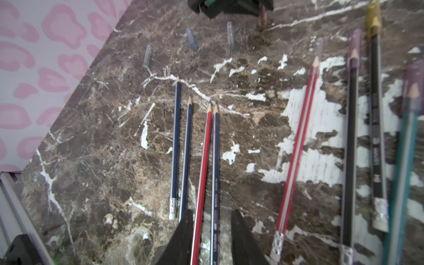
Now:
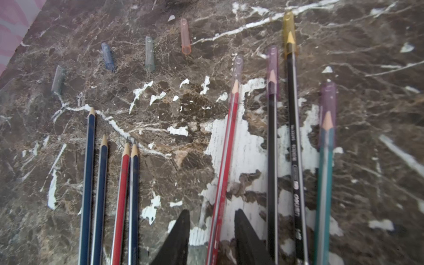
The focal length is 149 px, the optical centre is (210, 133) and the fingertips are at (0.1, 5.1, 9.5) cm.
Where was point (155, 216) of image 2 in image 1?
[234, 159]
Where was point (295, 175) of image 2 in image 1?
[377, 133]
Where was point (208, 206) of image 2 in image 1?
[284, 154]
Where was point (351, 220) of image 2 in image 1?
out of view
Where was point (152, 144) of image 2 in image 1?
[232, 106]
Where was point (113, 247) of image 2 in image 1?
[200, 178]
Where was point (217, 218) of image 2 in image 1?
[296, 163]
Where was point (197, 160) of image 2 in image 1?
[275, 119]
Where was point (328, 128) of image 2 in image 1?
[415, 96]
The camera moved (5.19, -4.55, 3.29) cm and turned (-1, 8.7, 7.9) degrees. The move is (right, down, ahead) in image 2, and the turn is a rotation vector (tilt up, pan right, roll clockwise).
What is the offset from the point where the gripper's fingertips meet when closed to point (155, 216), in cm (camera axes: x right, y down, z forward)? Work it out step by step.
Same point in image 1: (234, 159)
Lens distortion: small
Without the rotation = (234, 159) rotated by (1, -8.7, -7.9) degrees = (214, 154)
Parallax in y = 154 - 216 = -62 px
Pixels from centre = 154 - 133 = 21 px
Depth = (focal length × move down - pixels from centre × move ahead) / parallax = (149 × (-4.55) - 21 × 3.29) / (-62) = (-677.95 - 69.09) / (-62) = -747.04 / (-62) = 12.0 cm
Right of the camera ≈ -4.4 cm
Down from the camera ≈ 6.3 cm
Offset = (right, down, depth) - fingertips = (-4.4, 6.3, 12.0) - (0.1, 5.1, 9.5) = (-4.5, 1.2, 2.5) cm
Would the fingertips close on that exact spot? no
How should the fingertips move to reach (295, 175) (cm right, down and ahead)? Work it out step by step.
Same point in image 1: (377, 133)
Lens distortion: small
Without the rotation = (377, 133) rotated by (1, -8.7, -7.9) degrees = (332, 112)
Parallax in y = 112 - 175 = -63 px
Pixels from centre = 112 - 133 = -21 px
Depth = (focal length × move down - pixels from centre × move ahead) / parallax = (149 × (-4.55) - (-21) × 3.29) / (-63) = (-677.95 - (-69.09)) / (-63) = -608.86 / (-63) = 9.7 cm
Right of the camera ≈ 5.5 cm
Down from the camera ≈ 2.5 cm
Offset = (right, down, depth) - fingertips = (5.5, 2.5, 9.7) - (0.1, 5.1, 9.5) = (5.4, -2.6, 0.2) cm
Would the fingertips close on that exact spot? no
